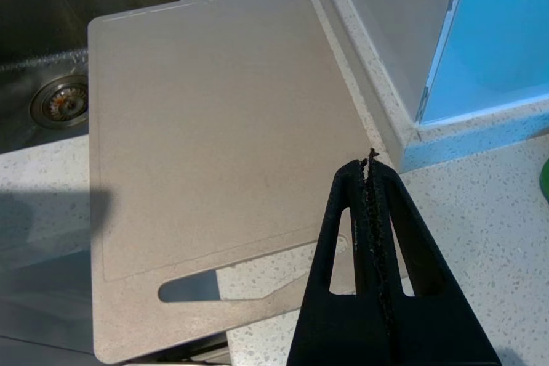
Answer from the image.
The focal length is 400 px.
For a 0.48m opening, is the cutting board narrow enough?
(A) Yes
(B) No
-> A
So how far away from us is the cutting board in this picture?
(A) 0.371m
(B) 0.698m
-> A
